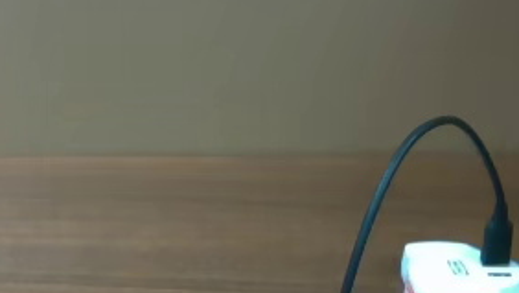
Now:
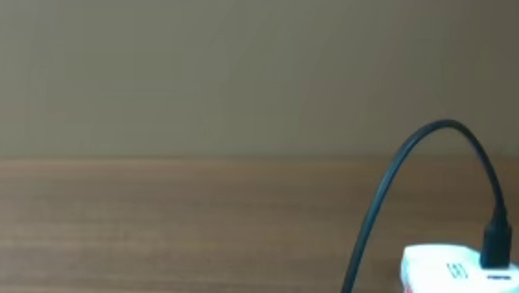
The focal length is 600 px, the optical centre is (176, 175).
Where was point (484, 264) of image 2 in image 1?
[485, 261]
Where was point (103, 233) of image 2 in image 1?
[103, 230]
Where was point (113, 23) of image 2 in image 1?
[113, 19]
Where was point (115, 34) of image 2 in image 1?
[114, 31]
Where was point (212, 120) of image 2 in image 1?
[212, 117]
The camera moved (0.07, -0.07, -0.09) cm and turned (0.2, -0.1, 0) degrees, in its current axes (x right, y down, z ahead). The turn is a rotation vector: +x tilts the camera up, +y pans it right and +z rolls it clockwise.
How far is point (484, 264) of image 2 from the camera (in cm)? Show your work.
In image 1: (485, 261)
Lens distortion: small
With the camera's turn undone = (485, 261) rotated by (-0.2, 0.1, 0) degrees = (486, 263)
Parallax in x = 486 - 484 = 2 px, too small to triangulate
Depth by eye ≈ 33.6 cm
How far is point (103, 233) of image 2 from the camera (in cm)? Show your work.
In image 1: (103, 230)
Lens distortion: small
With the camera's turn undone = (103, 230) rotated by (-0.2, 0.1, 0) degrees = (104, 232)
Parallax in x = 104 - 103 = 1 px, too small to triangulate
Depth by eye ≈ 50.9 cm
